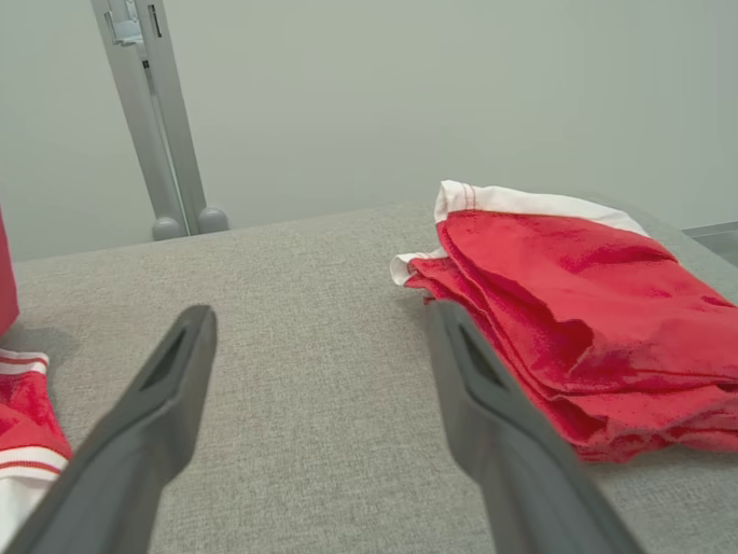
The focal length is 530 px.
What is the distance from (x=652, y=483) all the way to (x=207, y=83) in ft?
2.01

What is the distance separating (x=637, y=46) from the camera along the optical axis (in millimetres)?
762

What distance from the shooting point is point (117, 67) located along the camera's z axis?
597mm

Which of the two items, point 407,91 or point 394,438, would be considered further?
point 407,91

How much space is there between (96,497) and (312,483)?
17.2 centimetres

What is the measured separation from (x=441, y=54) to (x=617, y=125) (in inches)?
12.03

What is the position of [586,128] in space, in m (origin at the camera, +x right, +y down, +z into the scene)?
(0.314, -0.216, 0.813)

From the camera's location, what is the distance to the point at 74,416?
9.73 inches

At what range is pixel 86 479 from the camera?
0.06 metres

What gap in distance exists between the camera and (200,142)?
2.225 ft

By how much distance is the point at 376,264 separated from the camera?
0.37 m

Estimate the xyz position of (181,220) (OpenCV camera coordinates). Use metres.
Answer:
(-0.266, -0.080, 0.726)

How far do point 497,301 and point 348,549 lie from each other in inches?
4.91

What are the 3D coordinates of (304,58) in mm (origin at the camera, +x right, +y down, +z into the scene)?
(-81, -273, 656)

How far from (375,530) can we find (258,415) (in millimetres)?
78

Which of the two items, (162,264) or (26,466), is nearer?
(26,466)

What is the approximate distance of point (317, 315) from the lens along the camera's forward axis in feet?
1.04

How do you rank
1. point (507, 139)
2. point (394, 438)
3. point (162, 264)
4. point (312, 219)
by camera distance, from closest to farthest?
point (394, 438) → point (162, 264) → point (312, 219) → point (507, 139)

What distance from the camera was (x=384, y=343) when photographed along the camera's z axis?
0.972 feet

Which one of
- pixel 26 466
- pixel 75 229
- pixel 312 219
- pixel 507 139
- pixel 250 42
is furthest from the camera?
pixel 507 139

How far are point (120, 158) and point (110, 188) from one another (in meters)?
0.04

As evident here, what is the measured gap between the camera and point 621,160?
858 mm
